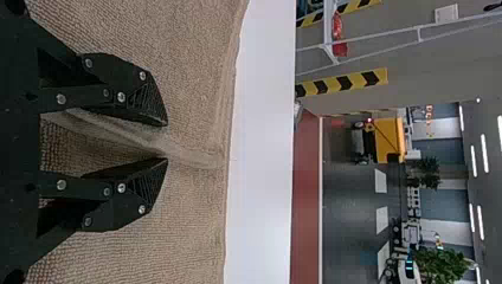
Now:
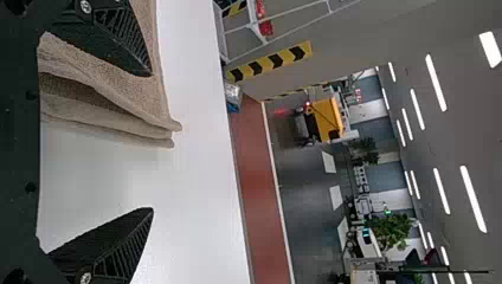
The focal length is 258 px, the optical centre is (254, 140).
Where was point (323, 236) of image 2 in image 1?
[361, 259]
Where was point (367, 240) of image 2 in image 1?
[409, 274]
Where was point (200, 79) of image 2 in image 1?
[268, 222]
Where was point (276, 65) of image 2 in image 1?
[343, 88]
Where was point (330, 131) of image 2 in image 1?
[389, 154]
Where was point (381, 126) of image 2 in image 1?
[450, 147]
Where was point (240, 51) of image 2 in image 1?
[307, 68]
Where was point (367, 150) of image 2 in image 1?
[427, 172]
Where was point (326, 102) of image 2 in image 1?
[390, 121]
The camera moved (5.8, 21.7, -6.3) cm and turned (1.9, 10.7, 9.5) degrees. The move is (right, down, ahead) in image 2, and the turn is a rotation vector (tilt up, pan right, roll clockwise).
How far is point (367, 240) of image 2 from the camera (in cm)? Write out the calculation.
Match in image 1: (409, 274)
Lens distortion: small
Without the rotation = (409, 274) rotated by (-1.9, -10.7, -9.5) degrees = (370, 250)
Shift in y = 250 - 240 = 10 px
Pixels from centre = 250 - 140 = 110 px
Depth = (focal length · move down - pixels from centre · move ahead) / shift = (258 · 21.7 - 110 · (-6.3)) / 10 = (5598.6 - (-693)) / 10 = 6291.6 / 10 = 629.2 cm
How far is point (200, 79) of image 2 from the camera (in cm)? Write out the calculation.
Match in image 1: (268, 222)
Lens distortion: small
Without the rotation = (268, 222) rotated by (-1.9, -10.7, -9.5) degrees = (234, 232)
Shift in y = 232 - 79 = 153 px
Pixels from centre = 232 - 140 = 92 px
Depth = (focal length · move down - pixels from centre · move ahead) / shift = (258 · 21.7 - 92 · (-6.3)) / 153 = (5598.6 - (-579.6)) / 153 = 6178.2 / 153 = 40.4 cm
